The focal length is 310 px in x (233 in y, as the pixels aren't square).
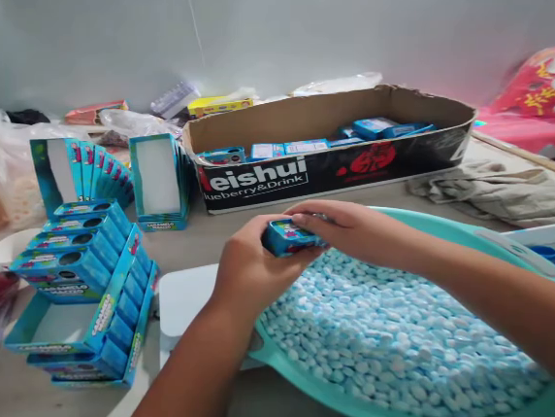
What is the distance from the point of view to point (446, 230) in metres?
0.415

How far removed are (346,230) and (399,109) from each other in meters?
0.606

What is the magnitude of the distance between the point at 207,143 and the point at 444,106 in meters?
0.517

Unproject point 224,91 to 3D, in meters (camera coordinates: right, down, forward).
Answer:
(-0.197, -0.579, 1.113)

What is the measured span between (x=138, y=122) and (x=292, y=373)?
91.2 cm

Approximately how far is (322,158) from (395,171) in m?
0.180

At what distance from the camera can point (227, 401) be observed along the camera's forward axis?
27.9 centimetres

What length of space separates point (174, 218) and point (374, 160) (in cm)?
38.9

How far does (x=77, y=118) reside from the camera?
979mm

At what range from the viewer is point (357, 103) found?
0.825m

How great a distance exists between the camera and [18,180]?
23.50 inches

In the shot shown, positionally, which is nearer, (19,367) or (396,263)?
(396,263)

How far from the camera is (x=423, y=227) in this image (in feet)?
1.352

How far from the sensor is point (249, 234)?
0.308m

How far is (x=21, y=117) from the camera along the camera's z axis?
34.90 inches

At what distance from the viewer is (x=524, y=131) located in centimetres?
137.8

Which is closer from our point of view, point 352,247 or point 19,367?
point 352,247

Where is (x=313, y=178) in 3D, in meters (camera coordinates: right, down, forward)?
(0.061, -0.072, 0.581)

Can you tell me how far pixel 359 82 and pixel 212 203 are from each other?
0.897 metres

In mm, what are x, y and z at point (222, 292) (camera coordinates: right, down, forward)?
(-53, 104, 291)
